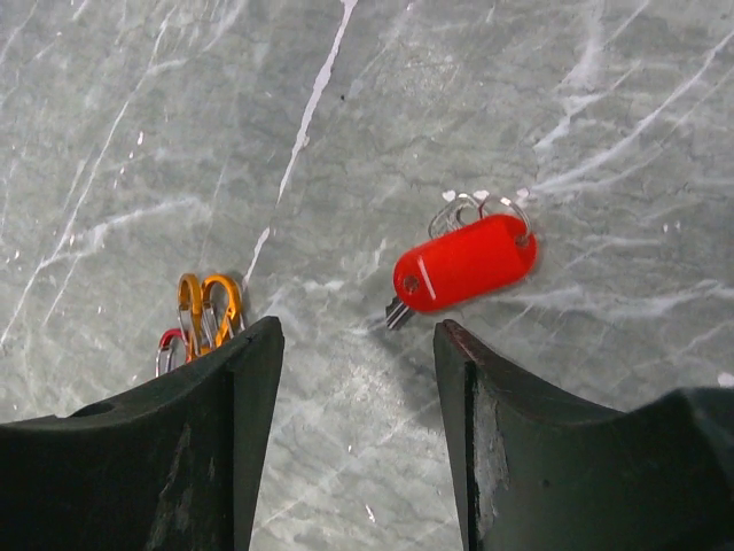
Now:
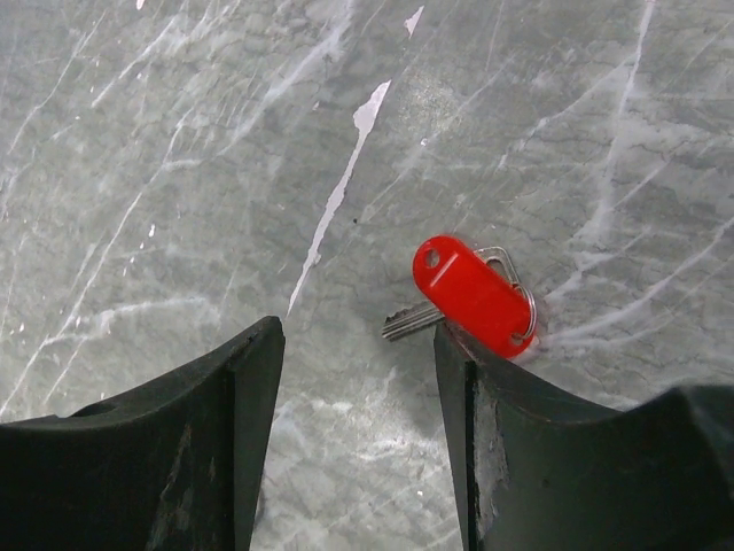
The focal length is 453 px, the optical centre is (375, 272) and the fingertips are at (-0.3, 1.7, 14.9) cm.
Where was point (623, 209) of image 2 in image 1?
[612, 47]
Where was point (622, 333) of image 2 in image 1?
[611, 172]
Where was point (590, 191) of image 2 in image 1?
[578, 32]
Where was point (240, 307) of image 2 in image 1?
[231, 201]
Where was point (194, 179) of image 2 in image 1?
[180, 80]
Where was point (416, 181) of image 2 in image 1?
[403, 49]
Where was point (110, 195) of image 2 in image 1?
[97, 109]
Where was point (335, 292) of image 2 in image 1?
[324, 172]
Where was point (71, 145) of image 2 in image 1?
[55, 62]
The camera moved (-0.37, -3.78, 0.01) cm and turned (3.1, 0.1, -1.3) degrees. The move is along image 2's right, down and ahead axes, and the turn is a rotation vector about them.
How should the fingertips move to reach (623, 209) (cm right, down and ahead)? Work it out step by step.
Match in image 1: (612, 47)
Lens distortion: small
Without the rotation = (612, 47) rotated by (-3.1, -0.1, 1.3) degrees = (610, 82)
Parallax in y = 82 − 209 = -127 px
Pixels from centre = 82 − 272 = -190 px
Depth = (focal length × move down − pixels from centre × move ahead) / parallax = (453 × (-3.78) − (-190) × 0.01) / (-127) = (-1712.34 − (-1.9)) / (-127) = -1710.44 / (-127) = 13.5 cm
Right of the camera = (x − centre x) × depth / focal length = (623 − 375) × 13.5 / 453 = 7.4 cm
Down from the camera = (y − centre y) × depth / focal length = (209 − 272) × 13.5 / 453 = -1.9 cm
From the fingertips = (right, down, depth) − fingertips = (7.4, -1.9, 13.5) − (-0.3, 1.7, 14.9) = (7.7, -3.6, -1.4) cm
Between the fingers? no
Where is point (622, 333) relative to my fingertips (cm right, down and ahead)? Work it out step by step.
Match in image 1: (611, 172)
Lens distortion: small
Without the rotation = (611, 172) rotated by (-3.1, -0.1, 1.3) degrees = (610, 203)
Parallax in y = 203 − 333 = -130 px
Pixels from centre = 203 − 272 = -69 px
Depth = (focal length × move down − pixels from centre × move ahead) / parallax = (453 × (-3.78) − (-69) × 0.01) / (-130) = (-1712.34 − (-0.69)) / (-130) = -1711.65 / (-130) = 13.2 cm
Right of the camera = (x − centre x) × depth / focal length = (622 − 375) × 13.2 / 453 = 7.2 cm
Down from the camera = (y − centre y) × depth / focal length = (333 − 272) × 13.2 / 453 = 1.8 cm
From the fingertips = (right, down, depth) − fingertips = (7.2, 1.8, 13.2) − (-0.3, 1.7, 14.9) = (7.5, 0.1, -1.7) cm
Between the fingers? no
